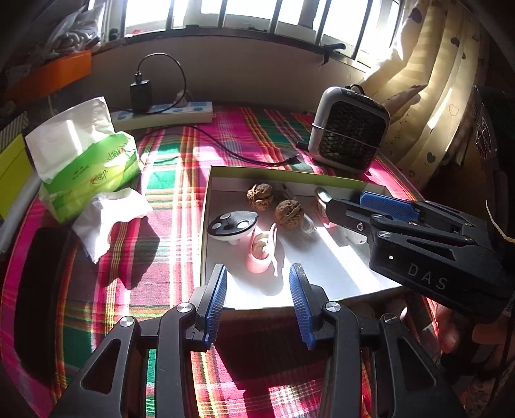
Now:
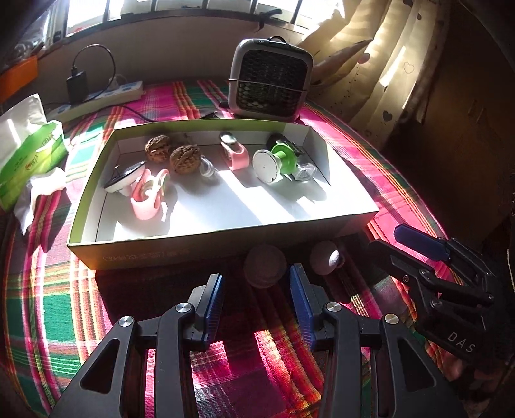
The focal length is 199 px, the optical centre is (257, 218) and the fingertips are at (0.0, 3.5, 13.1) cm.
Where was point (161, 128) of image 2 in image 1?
[259, 174]
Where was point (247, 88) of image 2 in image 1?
[330, 138]
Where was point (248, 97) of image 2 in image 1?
[331, 147]
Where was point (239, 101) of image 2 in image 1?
[322, 149]
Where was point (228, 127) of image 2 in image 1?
[321, 183]
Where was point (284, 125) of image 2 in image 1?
[365, 185]
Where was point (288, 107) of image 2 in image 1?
[364, 161]
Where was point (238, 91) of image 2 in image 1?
[323, 140]
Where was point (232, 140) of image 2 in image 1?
[328, 198]
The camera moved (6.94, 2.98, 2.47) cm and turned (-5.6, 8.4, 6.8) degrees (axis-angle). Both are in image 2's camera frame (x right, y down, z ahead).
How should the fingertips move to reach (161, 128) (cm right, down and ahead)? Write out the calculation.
Match in image 1: (259, 174)
Lens distortion: too large to triangulate
Depth ≈ 17.7 cm
Right of the camera ≈ -10.2 cm
Down from the camera ≈ -9.6 cm
From the fingertips = (right, down, depth) - fingertips = (-10.2, -9.6, 17.7) - (0.0, 3.5, 13.1) = (-10.2, -13.1, 4.6) cm
Between the fingers? no
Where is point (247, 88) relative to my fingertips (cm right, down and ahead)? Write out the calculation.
Match in image 1: (330, 138)
Lens distortion: too large to triangulate
Depth ≈ 23.8 cm
Right of the camera ≈ -1.4 cm
Down from the camera ≈ -18.5 cm
From the fingertips = (right, down, depth) - fingertips = (-1.4, -18.5, 23.8) - (0.0, 3.5, 13.1) = (-1.4, -22.0, 10.7) cm
Between the fingers? no
